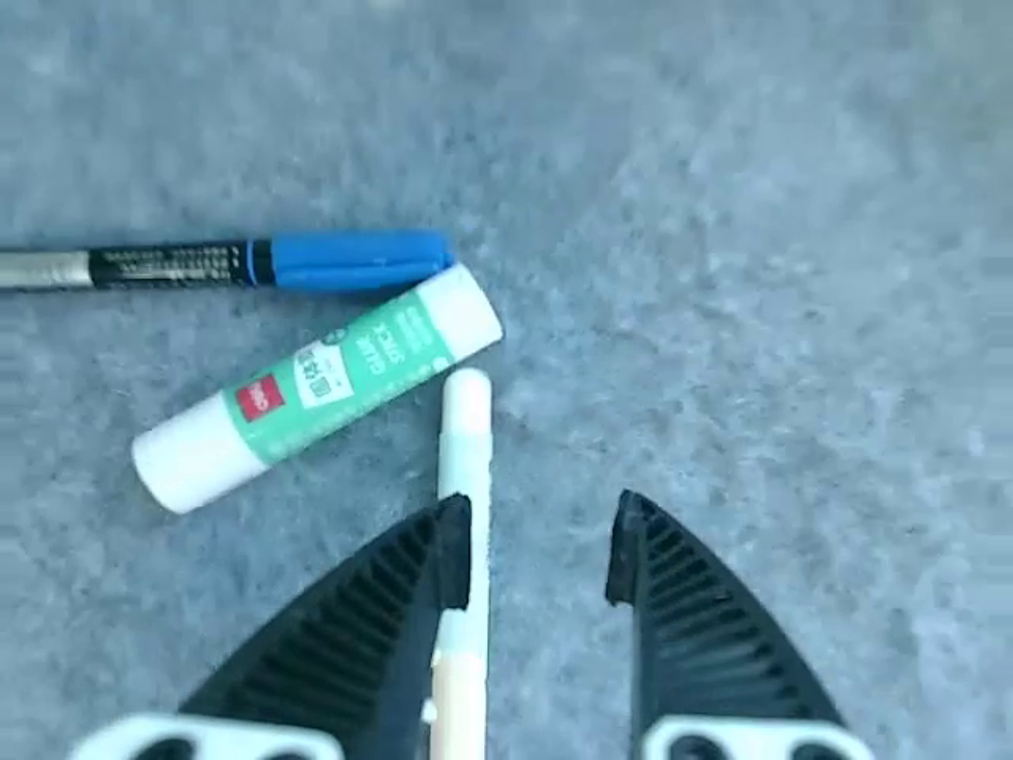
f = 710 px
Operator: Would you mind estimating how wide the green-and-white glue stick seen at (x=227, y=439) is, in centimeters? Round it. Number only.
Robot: 2
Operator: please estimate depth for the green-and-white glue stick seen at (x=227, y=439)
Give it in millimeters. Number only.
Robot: 151
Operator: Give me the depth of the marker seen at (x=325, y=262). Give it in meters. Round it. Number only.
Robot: 0.16
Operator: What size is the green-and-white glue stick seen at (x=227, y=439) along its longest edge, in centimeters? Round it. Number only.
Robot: 8
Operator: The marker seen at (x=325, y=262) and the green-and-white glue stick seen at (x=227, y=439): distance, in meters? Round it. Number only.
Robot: 0.04
